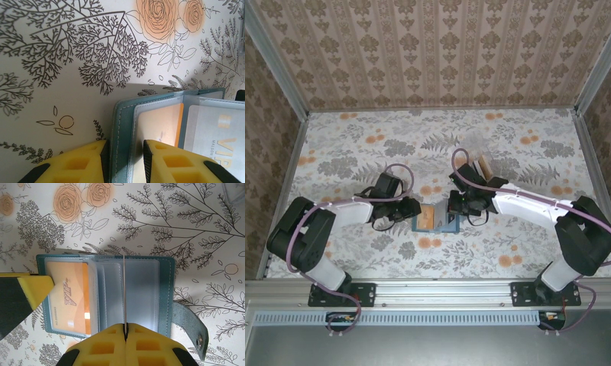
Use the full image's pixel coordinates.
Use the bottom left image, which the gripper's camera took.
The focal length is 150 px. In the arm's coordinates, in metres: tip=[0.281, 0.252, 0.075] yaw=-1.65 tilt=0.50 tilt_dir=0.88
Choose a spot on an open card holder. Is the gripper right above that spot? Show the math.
Open card holder: pixel (165, 297)
Spot straight below the gripper: (147, 304)
Offset right in the image ≈ 0.015 m
Offset up in the image ≈ 0.007 m
Image right, in the arm's axes = (cos(yaw), sin(yaw)) = (cos(-1.65), sin(-1.65)) = (-0.079, -0.997)
Image up, in the arm's axes = (-sin(yaw), cos(yaw)) = (0.997, -0.079)
Move = offset right * image right + offset up * image up = 0.015 * (-0.079, -0.997) + 0.007 * (0.997, -0.079) = (0.006, -0.016) m
New position = tip + move = (0.281, 0.252) + (0.006, -0.016) = (0.287, 0.236) m
Length of the move = sqrt(0.006^2 + (-0.016)^2) = 0.017 m
Lined up (within 0.02 m)? 0.017 < 0.02, so yes
